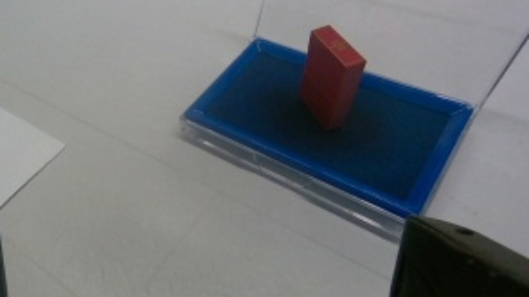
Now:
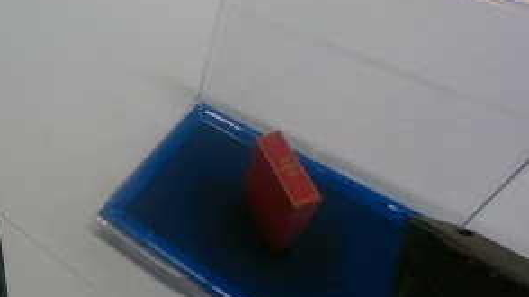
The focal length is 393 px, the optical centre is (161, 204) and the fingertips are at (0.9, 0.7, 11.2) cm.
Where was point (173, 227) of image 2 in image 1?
[244, 119]
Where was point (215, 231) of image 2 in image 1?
[277, 119]
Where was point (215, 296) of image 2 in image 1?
[281, 161]
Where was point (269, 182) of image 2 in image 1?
[322, 62]
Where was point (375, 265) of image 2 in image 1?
[410, 134]
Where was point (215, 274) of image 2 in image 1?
[280, 146]
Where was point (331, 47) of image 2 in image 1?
out of view
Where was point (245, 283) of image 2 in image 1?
[306, 151]
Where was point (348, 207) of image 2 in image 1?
[385, 99]
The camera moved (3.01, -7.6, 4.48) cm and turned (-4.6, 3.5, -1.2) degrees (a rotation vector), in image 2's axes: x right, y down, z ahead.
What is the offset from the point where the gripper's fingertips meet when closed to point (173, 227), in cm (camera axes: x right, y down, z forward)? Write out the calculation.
Same point in image 1: (244, 119)
Lens distortion: small
Corrected for the turn = (244, 119) rotated by (4.6, -3.5, 1.2) degrees = (223, 88)
Disparity in y = 88 - 227 = -139 px
Pixels from centre = 88 - 204 = -116 px
Depth = (focal length · move down - pixels from centre · move ahead) / disparity = (393 · (-7.6) - (-116) · 4.48) / (-139) = (-2986.8 - (-519.68)) / (-139) = -2467.12 / (-139) = 17.7 cm
Right of the camera = (x - centre x) · depth / focal length = (173 - 161) · 17.7 / 393 = 0.5 cm
Down from the camera = (y - centre y) · depth / focal length = (227 - 204) · 17.7 / 393 = 1.0 cm
From the fingertips = (right, down, depth) - fingertips = (0.5, 1.0, 17.7) - (0.9, 0.7, 11.2) = (-0.4, 0.3, 6.5) cm
Between the fingers? no
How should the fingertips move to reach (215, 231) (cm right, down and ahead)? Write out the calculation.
Same point in image 1: (277, 119)
Lens distortion: small
Corrected for the turn = (277, 119) rotated by (4.6, -3.5, 1.2) degrees = (255, 89)
Disparity in y = 89 - 231 = -142 px
Pixels from centre = 89 - 204 = -115 px
Depth = (focal length · move down - pixels from centre · move ahead) / disparity = (393 · (-7.6) - (-115) · 4.48) / (-142) = (-2986.8 - (-515.2)) / (-142) = -2471.6 / (-142) = 17.4 cm
Right of the camera = (x - centre x) · depth / focal length = (215 - 161) · 17.4 / 393 = 2.4 cm
Down from the camera = (y - centre y) · depth / focal length = (231 - 204) · 17.4 / 393 = 1.2 cm
From the fingertips = (right, down, depth) - fingertips = (2.4, 1.2, 17.4) - (0.9, 0.7, 11.2) = (1.5, 0.5, 6.2) cm
Between the fingers? no
